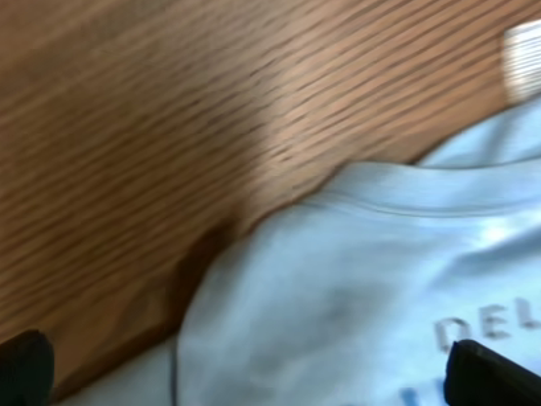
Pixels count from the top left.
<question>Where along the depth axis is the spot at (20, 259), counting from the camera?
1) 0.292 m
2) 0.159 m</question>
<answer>2)</answer>
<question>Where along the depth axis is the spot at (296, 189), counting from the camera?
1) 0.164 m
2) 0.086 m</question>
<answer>1)</answer>
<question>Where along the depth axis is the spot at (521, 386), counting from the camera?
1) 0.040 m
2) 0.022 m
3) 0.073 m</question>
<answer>3)</answer>
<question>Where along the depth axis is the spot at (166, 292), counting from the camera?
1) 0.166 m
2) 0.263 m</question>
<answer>1)</answer>
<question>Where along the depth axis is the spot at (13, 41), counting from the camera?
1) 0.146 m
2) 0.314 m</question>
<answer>1)</answer>
